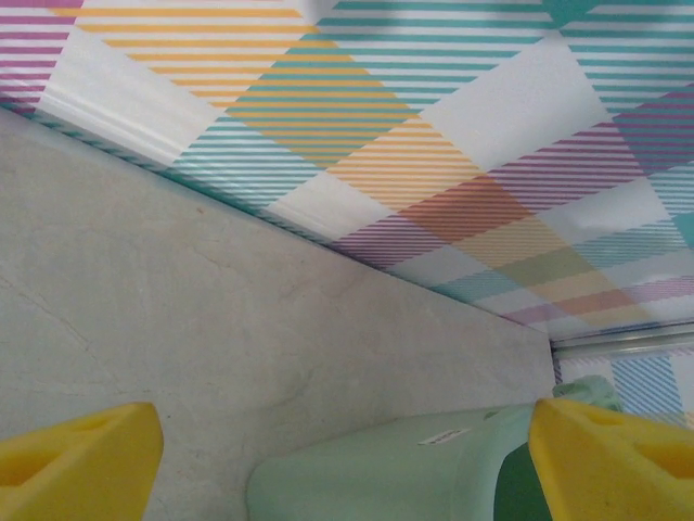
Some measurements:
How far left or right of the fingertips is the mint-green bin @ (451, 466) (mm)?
45 right
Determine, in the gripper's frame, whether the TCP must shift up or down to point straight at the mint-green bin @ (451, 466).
down
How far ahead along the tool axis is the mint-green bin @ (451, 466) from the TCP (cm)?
5.3
